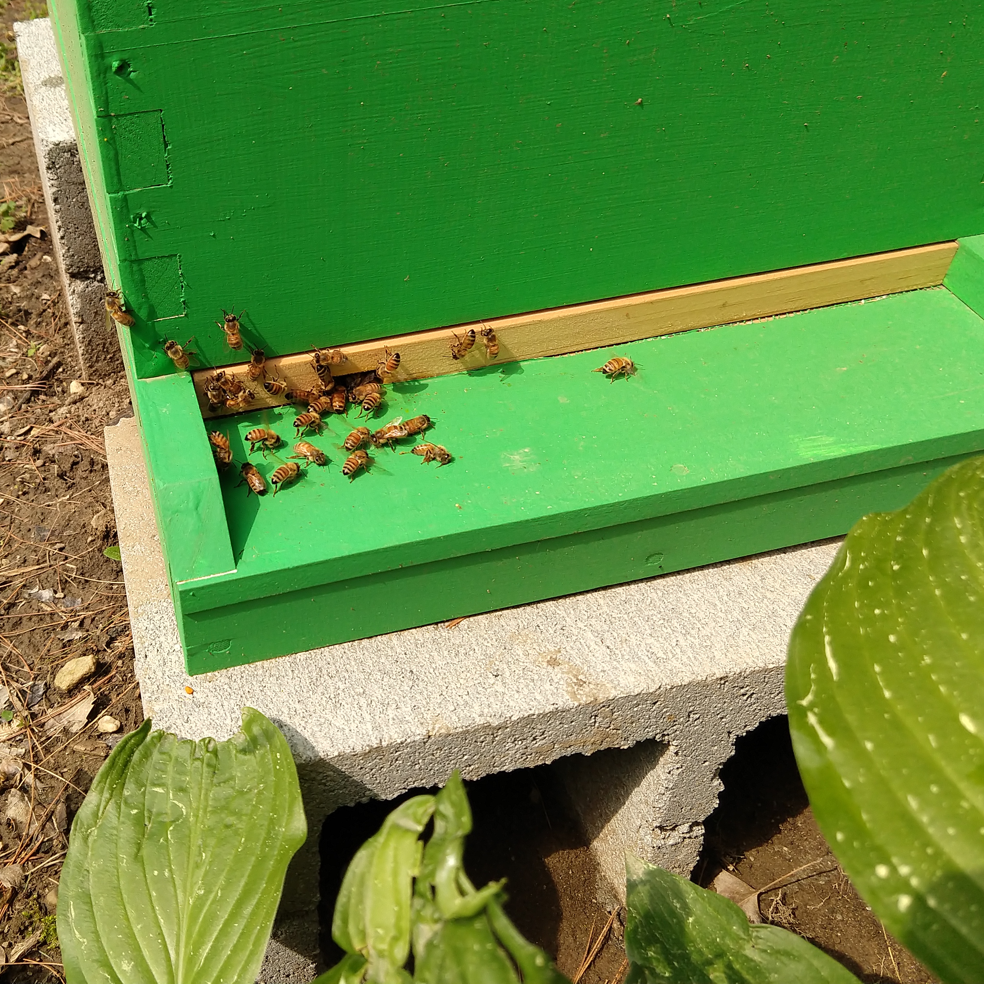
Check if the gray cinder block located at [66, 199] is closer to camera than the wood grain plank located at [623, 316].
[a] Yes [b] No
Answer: b
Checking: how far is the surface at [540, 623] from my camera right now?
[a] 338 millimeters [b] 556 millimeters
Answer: b
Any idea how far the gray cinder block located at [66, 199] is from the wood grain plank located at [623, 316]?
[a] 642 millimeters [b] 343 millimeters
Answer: b
